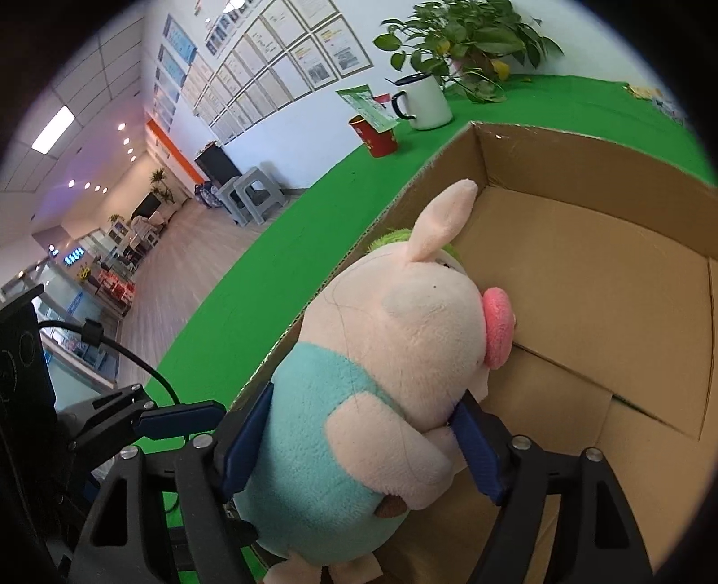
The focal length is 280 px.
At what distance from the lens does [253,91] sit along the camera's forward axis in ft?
4.545

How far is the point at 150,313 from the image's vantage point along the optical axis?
2.698 metres

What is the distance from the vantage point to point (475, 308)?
0.337 feet

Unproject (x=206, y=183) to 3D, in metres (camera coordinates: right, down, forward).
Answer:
(-2.293, -1.851, 3.324)

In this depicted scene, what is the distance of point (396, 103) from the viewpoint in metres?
0.404

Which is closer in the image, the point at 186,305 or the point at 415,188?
the point at 415,188

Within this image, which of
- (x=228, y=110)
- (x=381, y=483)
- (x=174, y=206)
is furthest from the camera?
(x=174, y=206)

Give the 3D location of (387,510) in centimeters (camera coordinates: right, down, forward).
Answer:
(1.0, 7.5, 8.3)

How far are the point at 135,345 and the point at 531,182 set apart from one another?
12.225 ft

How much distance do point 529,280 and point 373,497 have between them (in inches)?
7.07

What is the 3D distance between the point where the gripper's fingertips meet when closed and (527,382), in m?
0.102

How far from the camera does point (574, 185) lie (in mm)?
187

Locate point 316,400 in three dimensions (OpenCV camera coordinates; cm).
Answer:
(-1.5, 3.1, 8.9)

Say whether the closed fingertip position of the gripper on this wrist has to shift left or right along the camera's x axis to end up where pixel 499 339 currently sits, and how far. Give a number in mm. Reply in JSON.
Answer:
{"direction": "right", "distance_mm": 56}

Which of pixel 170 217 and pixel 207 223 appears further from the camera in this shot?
pixel 170 217

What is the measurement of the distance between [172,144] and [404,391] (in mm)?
5459

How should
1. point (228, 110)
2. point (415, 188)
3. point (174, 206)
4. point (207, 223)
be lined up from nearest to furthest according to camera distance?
point (415, 188) → point (228, 110) → point (207, 223) → point (174, 206)

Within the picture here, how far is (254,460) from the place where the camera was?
81 mm

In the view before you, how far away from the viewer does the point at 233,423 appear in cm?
8.1

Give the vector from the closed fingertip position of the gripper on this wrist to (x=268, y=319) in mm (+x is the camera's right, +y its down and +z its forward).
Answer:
(-108, -25, 179)

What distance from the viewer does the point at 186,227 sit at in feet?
13.717

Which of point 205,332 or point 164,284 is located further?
point 164,284

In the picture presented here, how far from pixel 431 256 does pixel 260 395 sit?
0.089 metres

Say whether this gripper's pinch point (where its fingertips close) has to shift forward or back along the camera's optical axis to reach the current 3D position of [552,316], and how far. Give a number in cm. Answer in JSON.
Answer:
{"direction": "forward", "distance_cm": 2.7}

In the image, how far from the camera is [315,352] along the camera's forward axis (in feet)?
0.338

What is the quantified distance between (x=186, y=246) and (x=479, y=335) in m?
4.257
